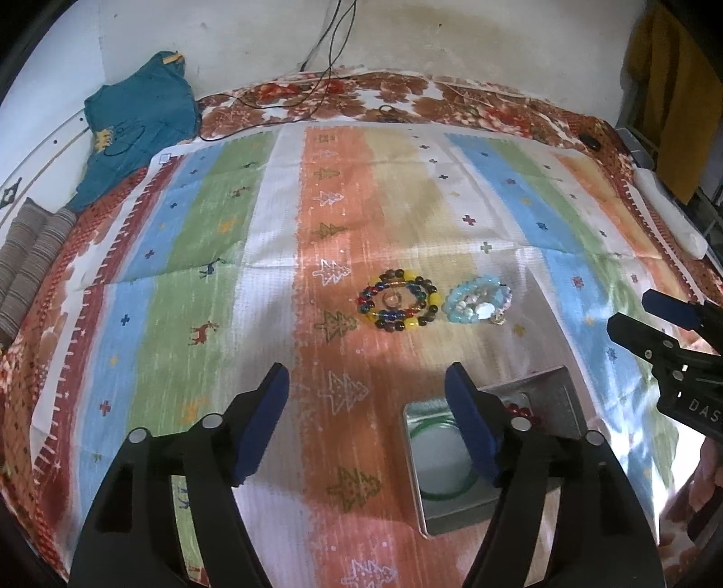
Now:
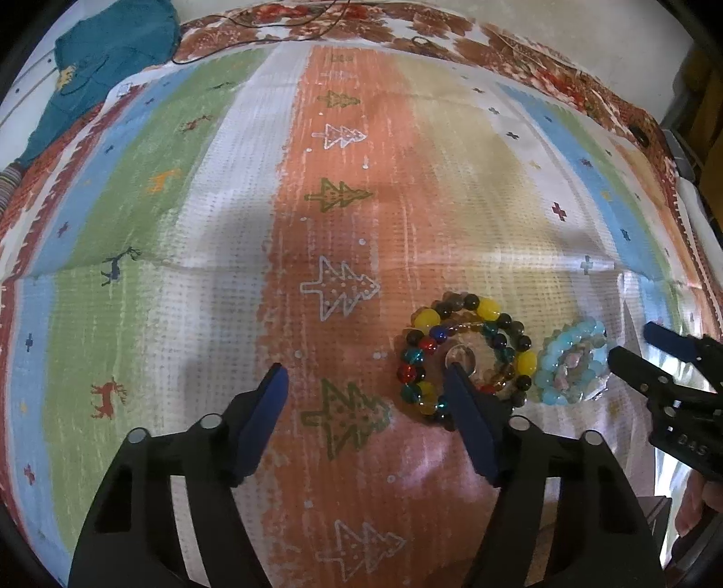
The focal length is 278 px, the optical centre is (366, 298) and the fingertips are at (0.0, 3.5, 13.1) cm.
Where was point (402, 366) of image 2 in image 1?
[361, 300]
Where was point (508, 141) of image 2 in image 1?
[438, 182]
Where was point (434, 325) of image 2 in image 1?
[378, 283]
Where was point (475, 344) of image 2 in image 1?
[401, 291]
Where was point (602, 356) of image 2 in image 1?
[499, 297]
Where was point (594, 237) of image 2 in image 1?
[500, 231]
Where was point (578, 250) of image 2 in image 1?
[479, 240]
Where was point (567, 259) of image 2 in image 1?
[468, 246]
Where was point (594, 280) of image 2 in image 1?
[494, 255]
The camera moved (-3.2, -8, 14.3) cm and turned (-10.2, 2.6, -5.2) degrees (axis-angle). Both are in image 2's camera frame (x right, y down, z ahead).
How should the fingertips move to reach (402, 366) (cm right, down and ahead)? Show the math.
In image 1: (361, 300)
Lens distortion: small
Without the rotation = (361, 300) rotated by (10.2, -2.6, 5.2) degrees = (350, 249)
Parallax in y = 249 − 366 = -117 px
Pixels from centre = 249 − 298 = -49 px
Depth = (focal length × move down − pixels from centre × move ahead) ÷ parallax = (278 × (-8) − (-49) × 14.3) ÷ (-117) = (-2224 − (-700.7)) ÷ (-117) = -1523.3 ÷ (-117) = 13.0 cm
Right of the camera = (x − centre x) × depth ÷ focal length = (402 − 366) × 13.0 ÷ 278 = 1.7 cm
Down from the camera = (y − centre y) × depth ÷ focal length = (366 − 298) × 13.0 ÷ 278 = 3.2 cm
Offset = (right, down, depth) − fingertips = (1.7, 3.2, 13.0) − (0.0, 3.5, 13.1) = (1.7, -0.3, -0.1) cm
Would closing now pinch that exact spot? yes
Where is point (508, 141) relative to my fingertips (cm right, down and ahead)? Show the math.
In image 1: (438, 182)
Lens distortion: too large to triangulate
Depth by eye ≈ 23.0 cm
Right of the camera ≈ 14.9 cm
Down from the camera ≈ -16.4 cm
Offset = (right, down, depth) − fingertips = (14.9, -16.4, 23.0) − (0.0, 3.5, 13.1) = (14.9, -19.9, 9.9) cm
Would closing now pinch that exact spot? no
